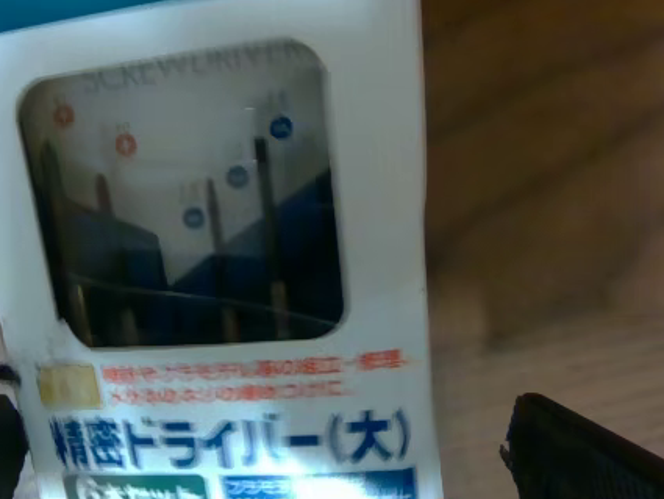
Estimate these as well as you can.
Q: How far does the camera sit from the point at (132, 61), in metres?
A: ~0.071 m.
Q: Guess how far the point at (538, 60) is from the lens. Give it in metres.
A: ~0.104 m.
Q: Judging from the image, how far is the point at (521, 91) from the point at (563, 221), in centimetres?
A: ~2.8 cm.
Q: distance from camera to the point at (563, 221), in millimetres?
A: ~112 mm.
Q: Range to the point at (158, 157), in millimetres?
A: ~76 mm.
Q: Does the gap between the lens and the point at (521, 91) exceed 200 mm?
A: No.
